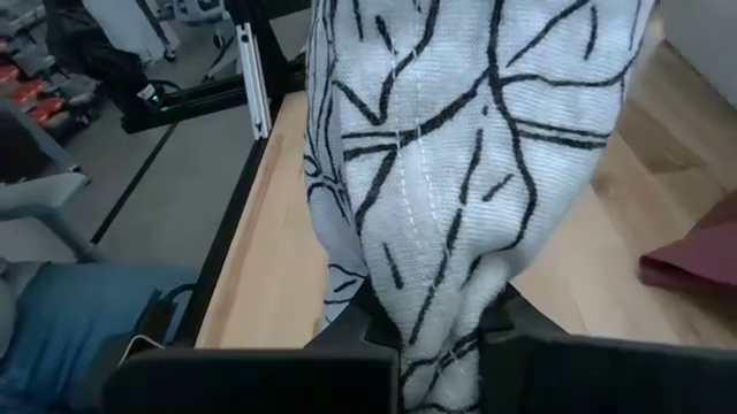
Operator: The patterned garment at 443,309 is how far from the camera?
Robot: roughly 6.9 centimetres
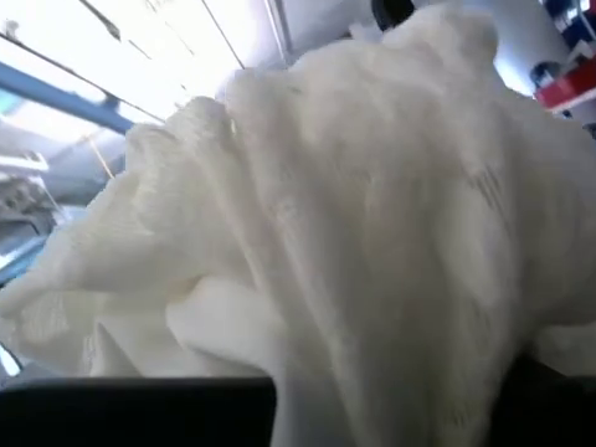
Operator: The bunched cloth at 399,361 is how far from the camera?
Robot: roughly 6.3 centimetres
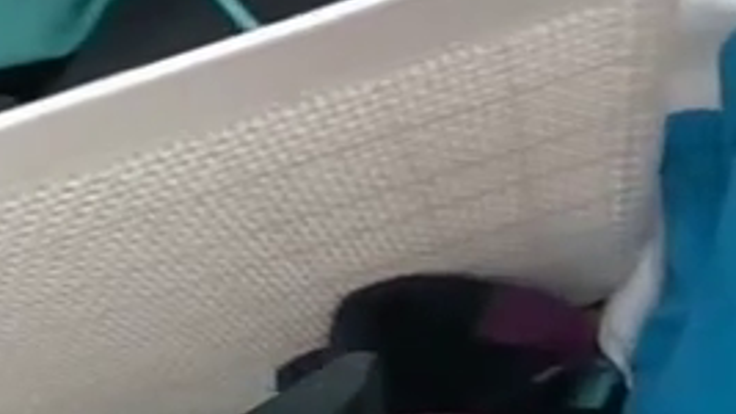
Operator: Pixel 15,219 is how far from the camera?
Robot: roughly 22.5 centimetres
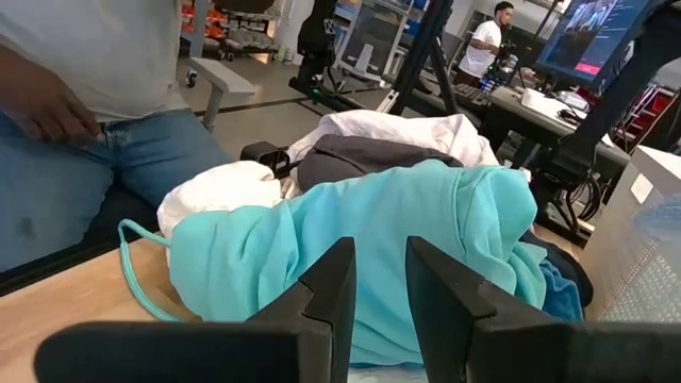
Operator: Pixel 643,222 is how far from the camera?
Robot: roughly 41.3 centimetres
